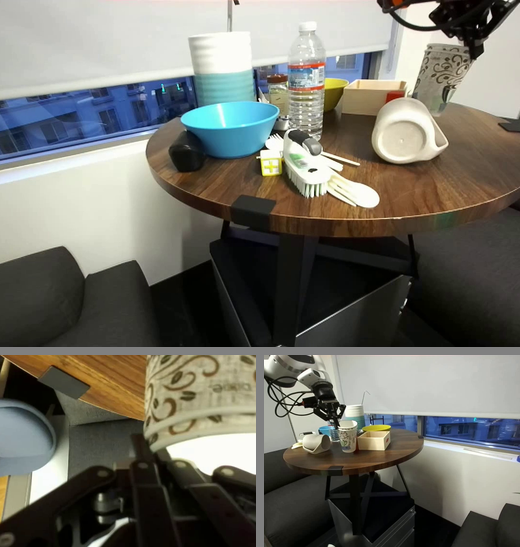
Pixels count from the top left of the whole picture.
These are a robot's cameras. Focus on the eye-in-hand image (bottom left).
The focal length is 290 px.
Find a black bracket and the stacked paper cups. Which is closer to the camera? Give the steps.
Black bracket: pixel (63, 383), depth ≈ 31.2 cm
Stacked paper cups: pixel (216, 362), depth ≈ 14.0 cm
Compare the depths: 14.0 < 31.2
Answer: stacked paper cups
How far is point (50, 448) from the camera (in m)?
1.723
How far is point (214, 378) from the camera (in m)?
0.136
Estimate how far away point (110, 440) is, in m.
1.241
